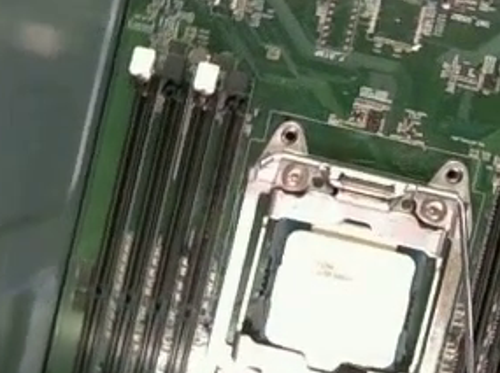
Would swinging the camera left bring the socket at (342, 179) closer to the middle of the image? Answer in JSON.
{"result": "no"}
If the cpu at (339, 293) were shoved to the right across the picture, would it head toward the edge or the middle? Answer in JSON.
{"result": "the edge"}
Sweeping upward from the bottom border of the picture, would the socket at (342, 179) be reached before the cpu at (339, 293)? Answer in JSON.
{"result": "no"}
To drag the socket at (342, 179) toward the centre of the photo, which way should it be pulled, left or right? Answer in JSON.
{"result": "left"}
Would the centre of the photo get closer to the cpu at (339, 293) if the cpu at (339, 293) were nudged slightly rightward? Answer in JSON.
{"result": "no"}
